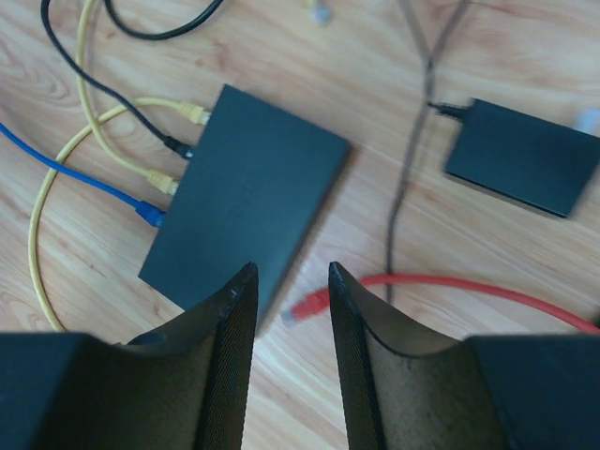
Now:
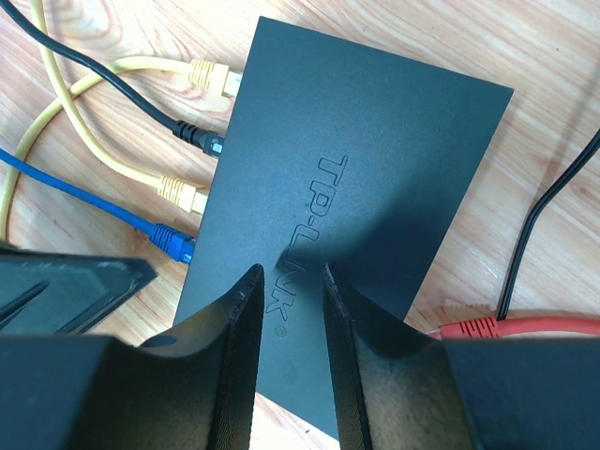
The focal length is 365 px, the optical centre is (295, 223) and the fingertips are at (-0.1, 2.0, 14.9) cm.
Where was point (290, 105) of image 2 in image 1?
[235, 136]
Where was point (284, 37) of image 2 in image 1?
[236, 97]
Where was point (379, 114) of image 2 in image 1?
[282, 147]
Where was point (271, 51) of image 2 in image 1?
[228, 104]
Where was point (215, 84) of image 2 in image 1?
[193, 117]
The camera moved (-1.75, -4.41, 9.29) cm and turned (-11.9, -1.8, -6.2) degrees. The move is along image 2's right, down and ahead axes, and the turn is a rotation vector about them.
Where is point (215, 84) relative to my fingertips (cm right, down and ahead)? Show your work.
Same point in image 1: (193, 117)
Lens distortion: too large to triangulate
Estimated depth ≈ 17.1 cm
Right of the camera = (x − centre x) × depth / focal length = (215 − 295) × 17.1 / 365 = -3.7 cm
Down from the camera = (y − centre y) × depth / focal length = (84 − 223) × 17.1 / 365 = -6.5 cm
From the fingertips = (right, down, depth) − fingertips = (-3.7, -6.5, 17.1) − (-0.1, 2.0, 14.9) = (-3.6, -8.5, 2.2) cm
Would the fingertips close on that exact spot? no
